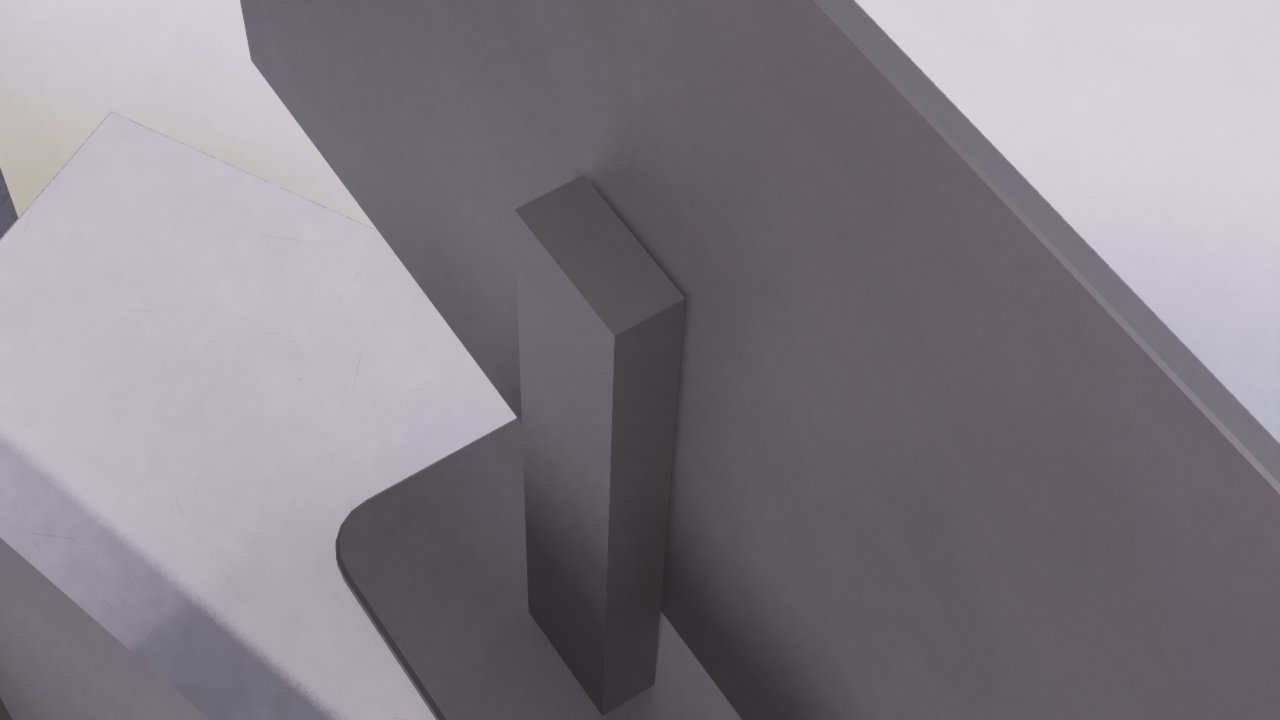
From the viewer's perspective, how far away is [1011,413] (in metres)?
0.494

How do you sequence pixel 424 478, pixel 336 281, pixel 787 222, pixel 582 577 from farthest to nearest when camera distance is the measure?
pixel 336 281
pixel 424 478
pixel 582 577
pixel 787 222

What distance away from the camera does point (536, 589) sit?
844mm

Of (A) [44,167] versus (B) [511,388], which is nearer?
(B) [511,388]

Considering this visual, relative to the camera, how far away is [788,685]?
72.0 cm

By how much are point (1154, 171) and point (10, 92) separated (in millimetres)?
969

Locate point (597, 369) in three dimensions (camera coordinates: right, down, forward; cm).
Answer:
(-1.3, 0.3, 65.1)

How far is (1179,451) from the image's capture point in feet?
1.440

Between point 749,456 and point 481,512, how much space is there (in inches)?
10.57

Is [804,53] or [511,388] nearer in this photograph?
[804,53]

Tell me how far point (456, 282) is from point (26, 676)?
0.737 ft

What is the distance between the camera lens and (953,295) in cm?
49.1

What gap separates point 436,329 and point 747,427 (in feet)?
1.127

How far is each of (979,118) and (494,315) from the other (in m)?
1.087

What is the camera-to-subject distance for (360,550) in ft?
2.908

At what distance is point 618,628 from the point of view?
79.1 centimetres

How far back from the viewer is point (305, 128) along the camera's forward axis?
0.925 metres

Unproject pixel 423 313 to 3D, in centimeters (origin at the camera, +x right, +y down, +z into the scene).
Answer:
(-9.8, -2.1, 96.5)

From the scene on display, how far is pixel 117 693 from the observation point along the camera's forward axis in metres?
0.629

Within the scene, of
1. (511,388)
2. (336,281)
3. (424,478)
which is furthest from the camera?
(336,281)

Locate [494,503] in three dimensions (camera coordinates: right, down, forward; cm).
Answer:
(-6.1, 6.0, 90.0)

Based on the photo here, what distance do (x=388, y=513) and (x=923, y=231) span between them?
45.1 centimetres
